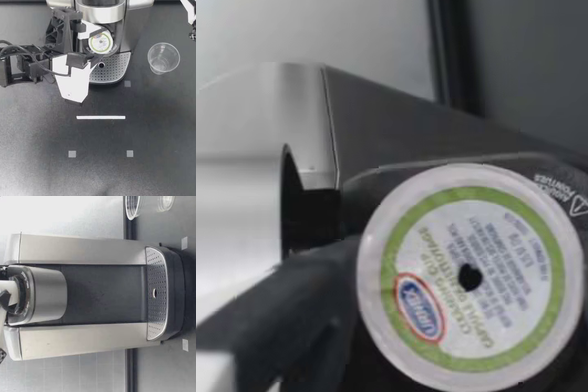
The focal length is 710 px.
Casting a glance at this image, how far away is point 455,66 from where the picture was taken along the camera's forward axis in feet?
2.072

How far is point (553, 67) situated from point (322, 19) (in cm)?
24.8

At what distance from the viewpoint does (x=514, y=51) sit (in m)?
0.580

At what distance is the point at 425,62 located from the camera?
64.7cm

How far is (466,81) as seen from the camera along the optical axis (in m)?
0.626

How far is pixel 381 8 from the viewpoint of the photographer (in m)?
0.677

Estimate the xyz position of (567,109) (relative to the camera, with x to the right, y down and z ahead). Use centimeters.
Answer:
(13.2, -6.6, 52.5)

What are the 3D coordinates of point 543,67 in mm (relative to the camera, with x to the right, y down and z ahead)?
(119, -101, 551)

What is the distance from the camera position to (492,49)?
60.4 centimetres

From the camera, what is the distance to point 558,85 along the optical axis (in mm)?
535

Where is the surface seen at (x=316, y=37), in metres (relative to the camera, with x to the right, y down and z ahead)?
(-0.071, -0.150, 0.681)

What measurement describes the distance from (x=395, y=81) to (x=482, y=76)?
9.0 cm

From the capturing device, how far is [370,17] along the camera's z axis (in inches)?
26.78

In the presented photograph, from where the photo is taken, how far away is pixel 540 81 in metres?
0.552
